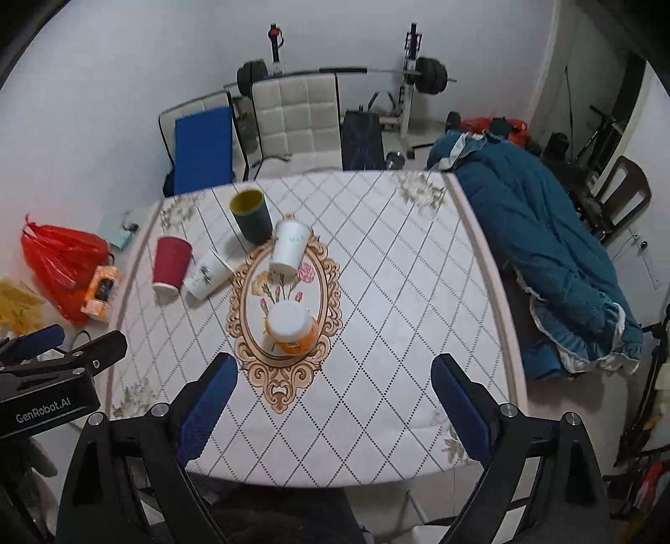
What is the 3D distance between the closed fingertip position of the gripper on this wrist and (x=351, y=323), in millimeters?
339

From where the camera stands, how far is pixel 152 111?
0.89 meters

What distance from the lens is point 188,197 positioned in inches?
26.28

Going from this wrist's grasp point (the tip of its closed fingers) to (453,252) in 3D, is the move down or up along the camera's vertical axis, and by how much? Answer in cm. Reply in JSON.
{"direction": "up", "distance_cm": 10.4}

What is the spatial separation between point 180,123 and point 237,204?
1.05m

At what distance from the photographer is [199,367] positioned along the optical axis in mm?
426

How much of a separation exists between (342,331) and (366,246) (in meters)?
0.20

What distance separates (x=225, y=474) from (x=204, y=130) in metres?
1.40

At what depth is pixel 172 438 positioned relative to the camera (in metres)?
0.06

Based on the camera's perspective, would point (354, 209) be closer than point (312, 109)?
Yes

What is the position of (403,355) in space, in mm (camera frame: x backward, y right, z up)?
(-432, 127, -130)

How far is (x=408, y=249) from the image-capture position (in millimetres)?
540

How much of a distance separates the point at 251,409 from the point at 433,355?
0.34 m

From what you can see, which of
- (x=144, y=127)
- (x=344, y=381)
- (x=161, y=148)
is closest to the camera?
(x=344, y=381)

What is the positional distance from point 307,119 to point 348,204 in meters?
0.87

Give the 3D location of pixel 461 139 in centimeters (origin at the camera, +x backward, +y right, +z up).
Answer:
(-147.6, 94.0, 104.1)

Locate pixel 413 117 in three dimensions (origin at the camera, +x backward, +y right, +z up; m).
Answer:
(-2.249, 0.882, 1.783)

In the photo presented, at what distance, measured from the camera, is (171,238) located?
19.06 inches

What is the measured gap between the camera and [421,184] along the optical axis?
0.65m

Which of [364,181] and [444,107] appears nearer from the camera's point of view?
[364,181]

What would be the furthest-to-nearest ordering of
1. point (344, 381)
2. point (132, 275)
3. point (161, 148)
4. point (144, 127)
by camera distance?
point (161, 148)
point (144, 127)
point (132, 275)
point (344, 381)

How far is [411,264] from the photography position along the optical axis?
52.2 centimetres

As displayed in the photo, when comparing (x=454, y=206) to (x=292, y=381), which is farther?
(x=454, y=206)

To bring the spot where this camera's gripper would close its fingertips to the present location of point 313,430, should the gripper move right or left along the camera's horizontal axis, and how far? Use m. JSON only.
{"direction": "left", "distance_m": 0.032}

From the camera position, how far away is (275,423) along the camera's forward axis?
38.0cm

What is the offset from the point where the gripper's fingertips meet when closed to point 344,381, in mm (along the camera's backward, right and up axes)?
(-285, 20, -132)

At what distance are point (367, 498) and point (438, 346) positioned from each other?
923mm
